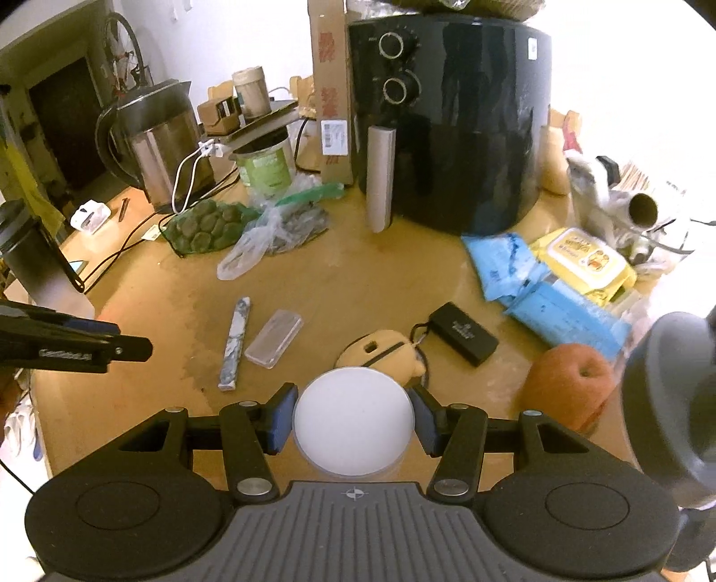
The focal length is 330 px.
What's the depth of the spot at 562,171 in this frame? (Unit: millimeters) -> It's 455 mm away.
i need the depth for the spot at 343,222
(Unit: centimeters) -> Around 48.3 cm.
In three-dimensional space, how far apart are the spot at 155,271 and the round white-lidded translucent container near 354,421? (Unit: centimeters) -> It comes to 48.0 cm.
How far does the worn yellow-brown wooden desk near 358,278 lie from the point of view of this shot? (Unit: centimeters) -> I'd estimate 39.9 cm.
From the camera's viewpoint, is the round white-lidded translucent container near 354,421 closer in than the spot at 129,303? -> Yes
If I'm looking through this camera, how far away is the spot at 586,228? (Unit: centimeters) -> I'd estimate 35.1 cm.
